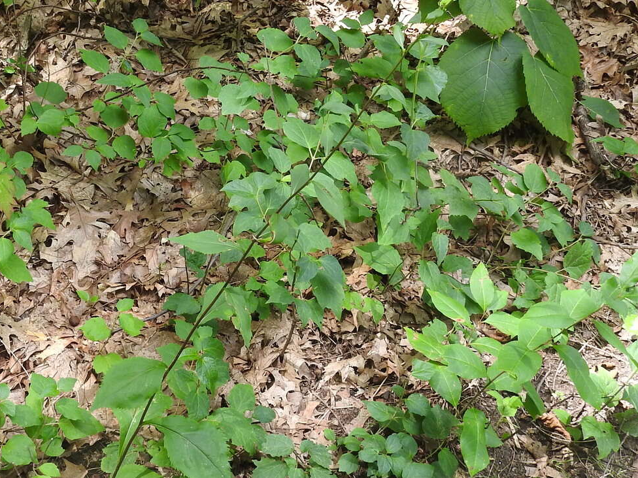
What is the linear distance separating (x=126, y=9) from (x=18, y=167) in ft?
3.92

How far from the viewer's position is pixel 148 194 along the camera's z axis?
2.77m

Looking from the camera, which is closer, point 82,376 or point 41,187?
point 82,376

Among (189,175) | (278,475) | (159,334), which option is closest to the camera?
(278,475)

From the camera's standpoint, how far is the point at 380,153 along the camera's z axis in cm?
227

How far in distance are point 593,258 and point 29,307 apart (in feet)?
7.02

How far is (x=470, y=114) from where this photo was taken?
273cm

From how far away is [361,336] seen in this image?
8.43 ft

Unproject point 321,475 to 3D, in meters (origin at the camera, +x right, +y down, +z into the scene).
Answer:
(-0.01, 0.72, 2.05)

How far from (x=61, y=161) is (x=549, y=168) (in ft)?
7.32

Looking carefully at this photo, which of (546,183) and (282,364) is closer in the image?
(282,364)

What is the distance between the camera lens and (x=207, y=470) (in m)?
1.47

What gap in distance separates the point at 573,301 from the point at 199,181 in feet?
5.06

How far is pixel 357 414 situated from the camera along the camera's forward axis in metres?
2.37

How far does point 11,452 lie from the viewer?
1.91 m

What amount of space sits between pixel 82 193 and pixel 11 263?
67 cm

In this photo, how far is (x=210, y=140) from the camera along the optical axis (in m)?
2.84

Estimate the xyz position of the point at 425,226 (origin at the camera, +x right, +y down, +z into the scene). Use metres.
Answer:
(0.37, -0.05, 2.44)

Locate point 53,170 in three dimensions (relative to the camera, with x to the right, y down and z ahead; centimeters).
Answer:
(-119, -31, 274)

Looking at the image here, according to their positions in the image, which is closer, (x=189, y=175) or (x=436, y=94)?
(x=436, y=94)

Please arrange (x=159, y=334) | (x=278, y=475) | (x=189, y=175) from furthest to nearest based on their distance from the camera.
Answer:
1. (x=189, y=175)
2. (x=159, y=334)
3. (x=278, y=475)

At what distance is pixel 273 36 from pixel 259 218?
1.04 m

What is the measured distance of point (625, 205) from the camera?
3.12 metres
